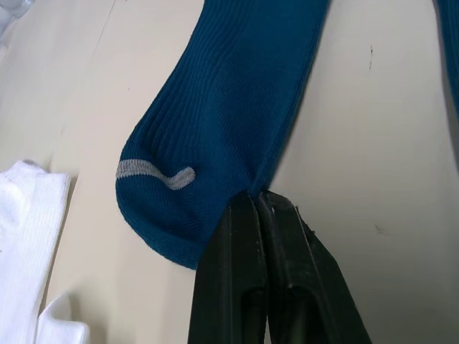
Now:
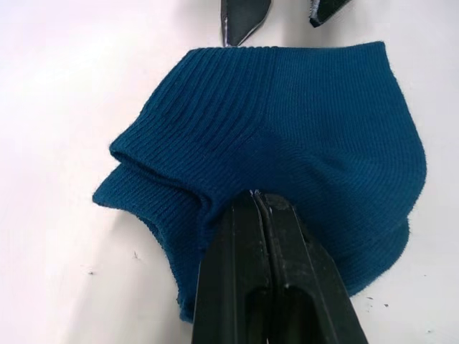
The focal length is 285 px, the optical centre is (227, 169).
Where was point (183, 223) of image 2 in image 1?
moved
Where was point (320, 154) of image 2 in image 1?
out of view
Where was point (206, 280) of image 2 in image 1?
on the gripper
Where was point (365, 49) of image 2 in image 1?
out of view
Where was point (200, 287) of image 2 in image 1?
on the gripper
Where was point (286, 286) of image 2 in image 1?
on the gripper
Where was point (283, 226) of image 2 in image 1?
on the gripper
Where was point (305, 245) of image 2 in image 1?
on the gripper
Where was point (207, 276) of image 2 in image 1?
on the gripper
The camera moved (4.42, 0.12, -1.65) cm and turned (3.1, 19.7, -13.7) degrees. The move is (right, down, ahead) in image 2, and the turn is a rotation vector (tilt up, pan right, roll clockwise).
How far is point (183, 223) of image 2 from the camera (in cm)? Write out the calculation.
In image 1: it moved, so can't triangulate
Estimated depth ≈ 9.0 cm
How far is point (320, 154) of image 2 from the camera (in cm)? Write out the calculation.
In image 1: out of view, so can't triangulate
Estimated depth ≈ 9.7 cm
